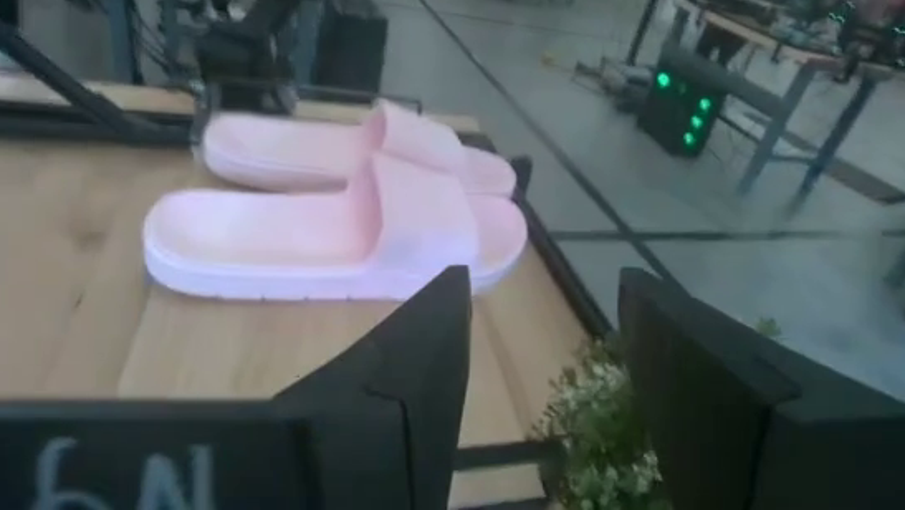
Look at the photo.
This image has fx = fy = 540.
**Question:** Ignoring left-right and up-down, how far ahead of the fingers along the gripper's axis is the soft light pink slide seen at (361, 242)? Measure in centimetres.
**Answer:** 22

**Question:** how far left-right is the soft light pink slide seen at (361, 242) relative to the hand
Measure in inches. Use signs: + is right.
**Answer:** -3

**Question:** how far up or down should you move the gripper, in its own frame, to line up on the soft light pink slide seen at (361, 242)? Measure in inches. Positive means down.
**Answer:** 3

